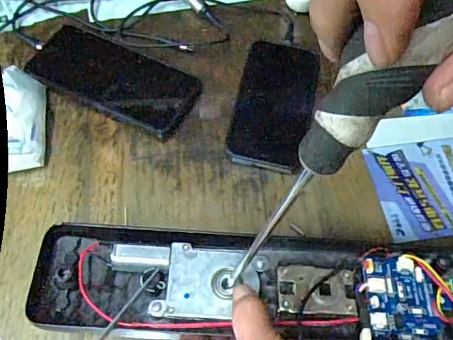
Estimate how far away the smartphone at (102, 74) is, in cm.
47.2
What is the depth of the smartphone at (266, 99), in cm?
46.1
